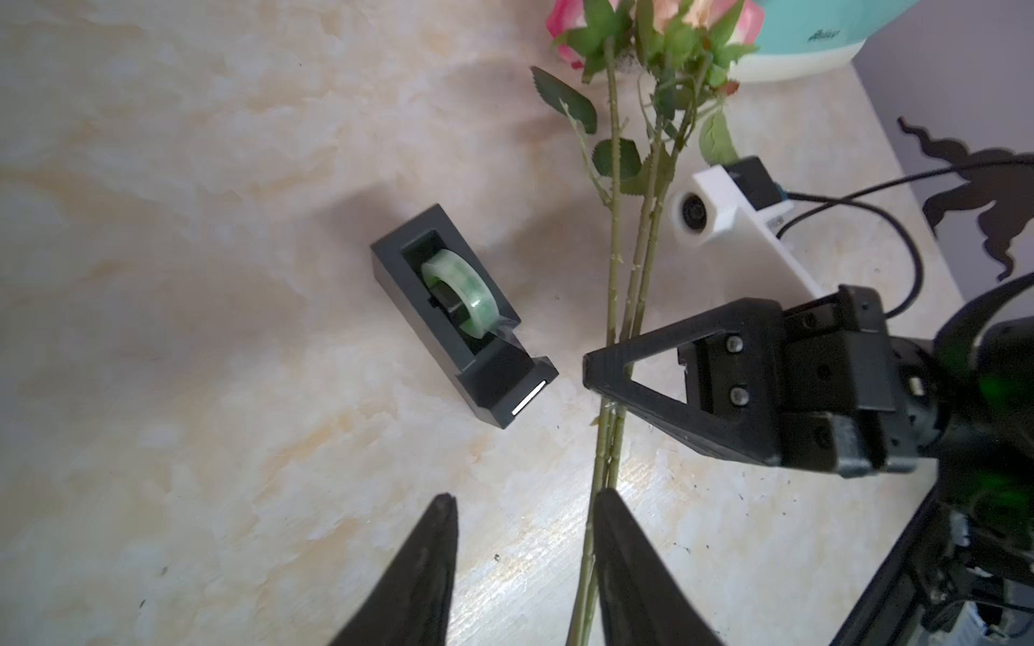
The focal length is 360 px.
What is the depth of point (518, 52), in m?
0.307
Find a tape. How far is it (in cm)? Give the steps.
Position in the image: (460, 285)
Edges: (433, 255), (494, 331)
Span in pixels = √((494 - 433)² + (331 - 255)²) = 97 px
Physical span ≈ 4.8 cm
Depth = focal length × physical span / span in pixels = 360 × 4.8 / 97 = 17.8 cm
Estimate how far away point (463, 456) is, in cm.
23.4
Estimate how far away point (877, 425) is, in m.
0.133
